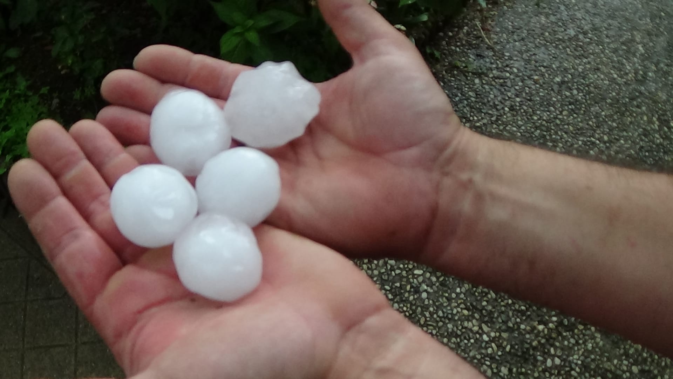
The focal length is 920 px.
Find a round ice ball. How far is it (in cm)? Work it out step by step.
Position in the image: (270, 105)
Opposite edges: (229, 125), (314, 85)
Size in pixels = √((314 - 229)² + (125 - 85)²) = 94 px
Real size ≈ 4.3 cm
Distance from the camera = focal length · real size / size in pixels = 920 · 4.3 / 94 = 42.1 cm
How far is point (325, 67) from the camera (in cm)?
55.6
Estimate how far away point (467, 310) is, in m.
0.551
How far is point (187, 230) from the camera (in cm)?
37.9
